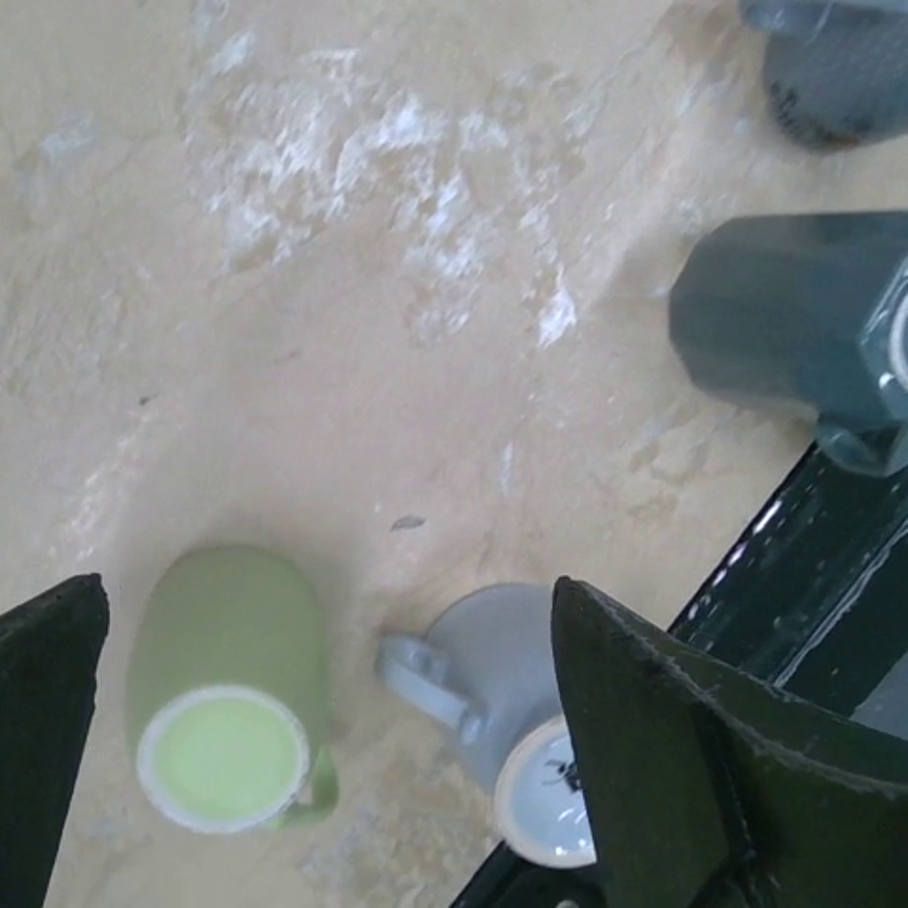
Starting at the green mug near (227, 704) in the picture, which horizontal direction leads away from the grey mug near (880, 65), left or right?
left
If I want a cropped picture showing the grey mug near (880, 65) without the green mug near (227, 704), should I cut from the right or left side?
left
